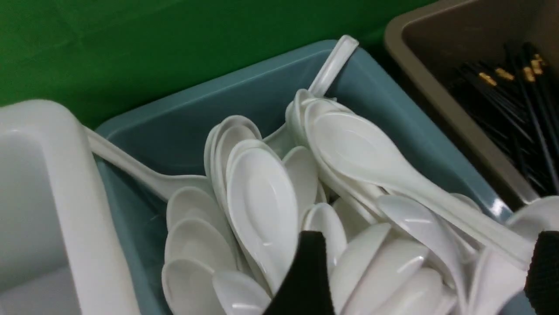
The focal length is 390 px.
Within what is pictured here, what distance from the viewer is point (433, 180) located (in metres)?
0.250

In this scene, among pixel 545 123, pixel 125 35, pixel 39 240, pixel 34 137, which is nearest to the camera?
pixel 34 137

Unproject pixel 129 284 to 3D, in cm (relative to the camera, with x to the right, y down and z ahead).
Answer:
(-6.5, 5.2, 17.0)

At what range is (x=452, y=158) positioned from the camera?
0.797 feet

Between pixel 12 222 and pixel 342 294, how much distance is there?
21.8 cm

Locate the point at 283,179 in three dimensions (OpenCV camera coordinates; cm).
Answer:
(0.1, 1.0, 22.2)

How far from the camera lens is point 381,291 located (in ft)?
0.702

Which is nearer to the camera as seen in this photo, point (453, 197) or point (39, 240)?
point (453, 197)

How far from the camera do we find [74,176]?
187 millimetres

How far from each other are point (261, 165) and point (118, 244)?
0.281 ft

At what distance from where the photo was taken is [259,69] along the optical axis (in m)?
0.281

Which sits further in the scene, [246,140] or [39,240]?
[39,240]

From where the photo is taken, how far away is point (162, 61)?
0.258 meters

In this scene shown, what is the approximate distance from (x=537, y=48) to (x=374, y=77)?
226 mm

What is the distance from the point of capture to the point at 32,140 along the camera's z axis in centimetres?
19.9

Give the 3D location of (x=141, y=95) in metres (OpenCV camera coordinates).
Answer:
(-0.094, -0.045, 0.266)

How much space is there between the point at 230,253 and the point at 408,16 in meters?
0.233

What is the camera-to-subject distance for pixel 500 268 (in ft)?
0.733

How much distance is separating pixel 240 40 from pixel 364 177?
0.127 meters

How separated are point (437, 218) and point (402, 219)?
0.065ft

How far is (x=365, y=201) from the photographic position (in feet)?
0.748

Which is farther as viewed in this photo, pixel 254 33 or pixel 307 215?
pixel 254 33

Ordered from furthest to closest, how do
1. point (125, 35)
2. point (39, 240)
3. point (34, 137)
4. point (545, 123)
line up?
point (545, 123)
point (39, 240)
point (125, 35)
point (34, 137)
